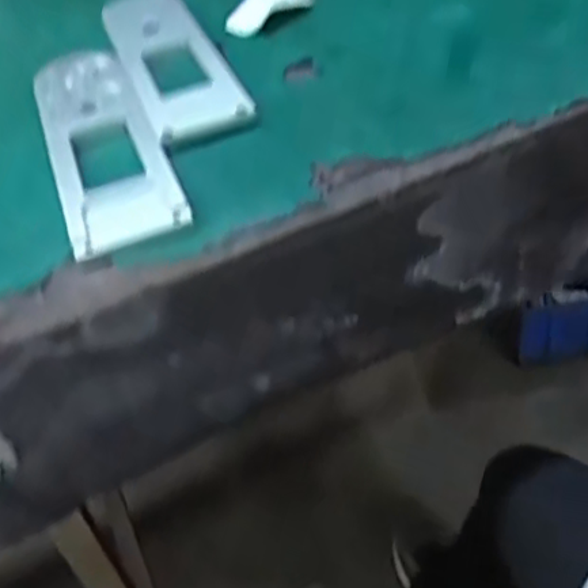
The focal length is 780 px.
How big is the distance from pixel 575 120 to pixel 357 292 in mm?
199

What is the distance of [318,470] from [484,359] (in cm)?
31.2

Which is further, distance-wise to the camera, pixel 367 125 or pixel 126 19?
pixel 126 19

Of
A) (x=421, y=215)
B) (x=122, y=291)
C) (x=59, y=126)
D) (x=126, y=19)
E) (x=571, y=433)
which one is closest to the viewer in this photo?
(x=122, y=291)

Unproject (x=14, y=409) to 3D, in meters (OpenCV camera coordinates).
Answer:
(-0.176, 0.073, 0.501)

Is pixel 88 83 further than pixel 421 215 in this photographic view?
Yes

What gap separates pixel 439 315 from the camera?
0.627m

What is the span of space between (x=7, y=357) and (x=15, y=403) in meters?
0.045

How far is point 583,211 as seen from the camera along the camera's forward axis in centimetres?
60.6

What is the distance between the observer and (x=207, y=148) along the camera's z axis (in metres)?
0.585

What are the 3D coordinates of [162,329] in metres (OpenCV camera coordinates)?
(-0.087, 0.023, 0.521)

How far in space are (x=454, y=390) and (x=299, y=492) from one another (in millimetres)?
282

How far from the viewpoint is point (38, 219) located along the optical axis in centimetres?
52.7

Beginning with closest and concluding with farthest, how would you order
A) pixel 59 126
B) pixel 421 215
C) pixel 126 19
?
pixel 421 215
pixel 59 126
pixel 126 19

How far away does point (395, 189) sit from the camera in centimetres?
53.3

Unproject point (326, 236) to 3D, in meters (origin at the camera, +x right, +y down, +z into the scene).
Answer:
(0.022, -0.038, 0.519)

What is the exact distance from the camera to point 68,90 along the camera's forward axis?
65.0cm

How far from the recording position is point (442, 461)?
3.888 feet

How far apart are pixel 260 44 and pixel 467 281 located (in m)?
0.256

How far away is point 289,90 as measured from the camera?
627 millimetres

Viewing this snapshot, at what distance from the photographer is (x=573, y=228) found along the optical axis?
620 millimetres

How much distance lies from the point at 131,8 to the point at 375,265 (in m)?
0.348

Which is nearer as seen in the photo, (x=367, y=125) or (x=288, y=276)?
(x=288, y=276)
